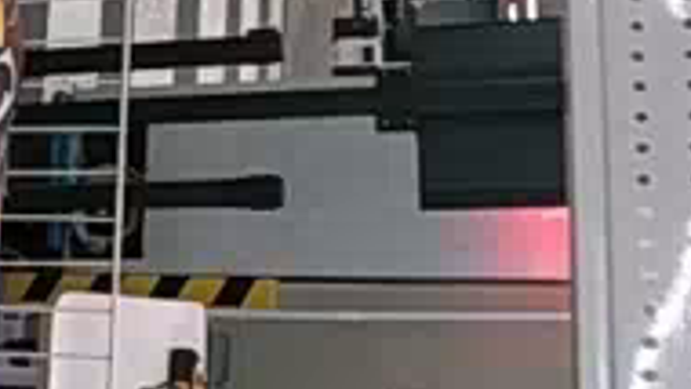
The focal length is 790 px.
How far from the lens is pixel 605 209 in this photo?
1.384 ft

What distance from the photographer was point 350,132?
2209 mm

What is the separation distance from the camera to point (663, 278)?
1.358 feet

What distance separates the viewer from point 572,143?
42.9 cm

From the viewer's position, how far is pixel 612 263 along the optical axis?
1.368 ft

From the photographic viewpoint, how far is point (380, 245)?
2147 mm

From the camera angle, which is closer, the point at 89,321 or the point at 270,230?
the point at 89,321

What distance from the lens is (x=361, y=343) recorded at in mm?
2102

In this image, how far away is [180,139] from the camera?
224.1 centimetres

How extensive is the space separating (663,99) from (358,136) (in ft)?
5.851

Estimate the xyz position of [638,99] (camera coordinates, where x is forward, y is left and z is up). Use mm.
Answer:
(430, -147, 48)

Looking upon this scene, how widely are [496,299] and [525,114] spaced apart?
851 mm

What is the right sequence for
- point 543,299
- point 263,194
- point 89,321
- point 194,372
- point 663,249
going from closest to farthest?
1. point 663,249
2. point 89,321
3. point 194,372
4. point 263,194
5. point 543,299

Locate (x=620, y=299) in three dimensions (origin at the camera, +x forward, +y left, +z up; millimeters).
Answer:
(414, -134, -53)

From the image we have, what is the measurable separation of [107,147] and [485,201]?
0.987 metres

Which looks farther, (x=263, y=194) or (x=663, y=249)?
(x=263, y=194)

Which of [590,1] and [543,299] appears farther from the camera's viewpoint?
[543,299]

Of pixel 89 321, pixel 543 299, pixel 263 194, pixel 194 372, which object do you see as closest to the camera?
pixel 89 321

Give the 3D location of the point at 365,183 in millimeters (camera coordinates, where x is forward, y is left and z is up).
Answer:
(2172, -45, 28)

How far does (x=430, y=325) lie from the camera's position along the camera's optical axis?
2.092 meters

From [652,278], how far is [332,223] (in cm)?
176.0

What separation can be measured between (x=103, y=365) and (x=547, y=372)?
1.368 meters

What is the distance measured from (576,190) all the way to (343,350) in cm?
173.3
